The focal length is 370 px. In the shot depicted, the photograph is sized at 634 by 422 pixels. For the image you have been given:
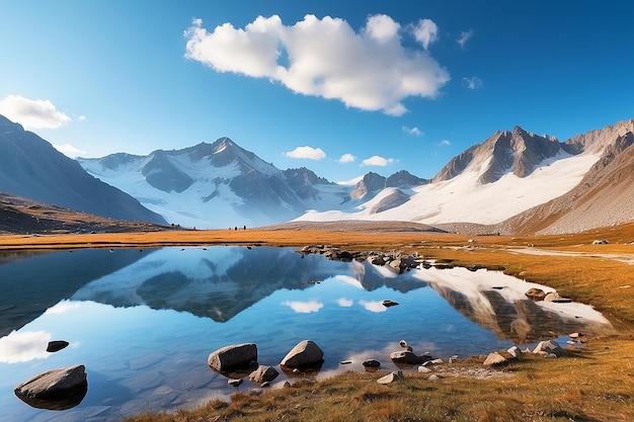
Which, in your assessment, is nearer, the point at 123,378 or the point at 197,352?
the point at 123,378

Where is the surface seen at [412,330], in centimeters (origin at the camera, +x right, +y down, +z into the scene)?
(850, 1062, 3247)

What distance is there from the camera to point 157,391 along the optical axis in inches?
794

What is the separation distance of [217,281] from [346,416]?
5132cm

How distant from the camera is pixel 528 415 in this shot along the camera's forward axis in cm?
1284

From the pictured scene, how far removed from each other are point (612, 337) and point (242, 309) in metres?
34.1

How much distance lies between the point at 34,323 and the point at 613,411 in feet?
144

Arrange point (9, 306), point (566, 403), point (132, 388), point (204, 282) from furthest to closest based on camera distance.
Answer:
point (204, 282)
point (9, 306)
point (132, 388)
point (566, 403)

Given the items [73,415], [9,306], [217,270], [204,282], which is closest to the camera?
[73,415]

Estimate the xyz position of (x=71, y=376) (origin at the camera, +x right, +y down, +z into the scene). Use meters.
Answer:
(-13.51, 9.14, 20.11)

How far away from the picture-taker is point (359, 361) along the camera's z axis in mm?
24391

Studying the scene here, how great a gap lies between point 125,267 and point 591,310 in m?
80.2

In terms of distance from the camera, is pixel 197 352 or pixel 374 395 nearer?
pixel 374 395

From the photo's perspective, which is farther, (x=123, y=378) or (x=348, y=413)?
(x=123, y=378)

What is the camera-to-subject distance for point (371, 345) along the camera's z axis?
27891mm

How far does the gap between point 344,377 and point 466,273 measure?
52.2m

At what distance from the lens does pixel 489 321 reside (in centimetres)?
3516

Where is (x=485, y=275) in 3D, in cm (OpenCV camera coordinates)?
(2904, 1116, 6294)

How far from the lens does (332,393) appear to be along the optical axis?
17.5 meters

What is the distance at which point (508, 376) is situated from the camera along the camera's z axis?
18.9m

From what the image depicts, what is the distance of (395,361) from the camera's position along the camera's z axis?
79.0ft

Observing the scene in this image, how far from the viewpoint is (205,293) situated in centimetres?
5125

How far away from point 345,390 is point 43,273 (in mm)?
69011
